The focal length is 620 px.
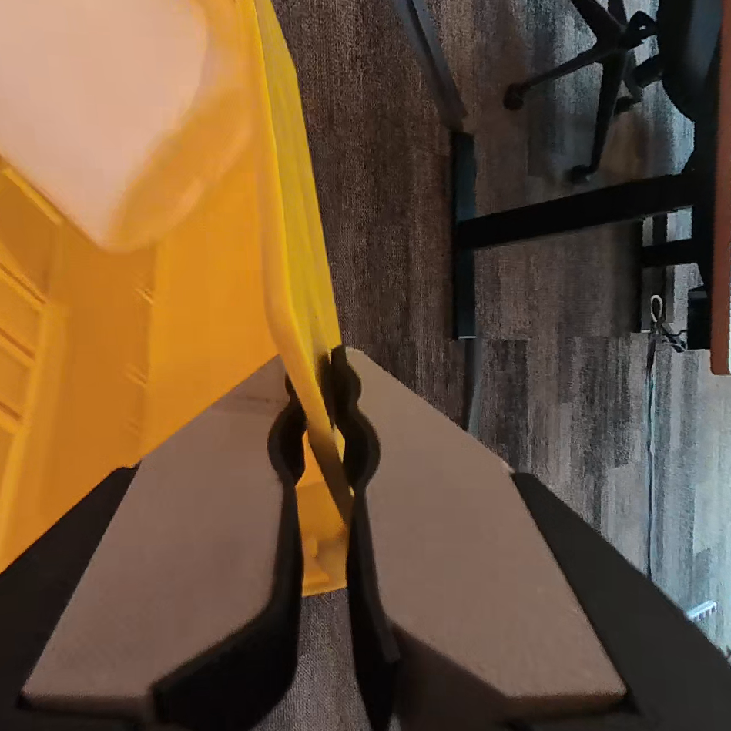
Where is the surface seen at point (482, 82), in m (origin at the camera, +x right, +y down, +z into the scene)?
(0.320, -0.787, 1.864)

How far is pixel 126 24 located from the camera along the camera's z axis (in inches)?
5.64

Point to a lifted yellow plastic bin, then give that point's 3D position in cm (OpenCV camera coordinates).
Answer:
(3,351), at (-10.0, -0.3, 16.5)

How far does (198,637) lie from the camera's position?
6.6cm

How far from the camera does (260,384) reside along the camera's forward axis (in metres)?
0.11

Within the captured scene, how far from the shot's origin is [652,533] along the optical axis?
8.554 ft

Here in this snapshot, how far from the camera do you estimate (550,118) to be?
2.08 meters

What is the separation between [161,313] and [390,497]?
0.541ft

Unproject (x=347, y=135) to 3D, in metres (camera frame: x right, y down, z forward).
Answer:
(-0.055, -0.536, 1.536)

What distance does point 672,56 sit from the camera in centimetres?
163.6

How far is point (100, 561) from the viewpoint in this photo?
0.246 ft

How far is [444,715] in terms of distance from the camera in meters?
0.07
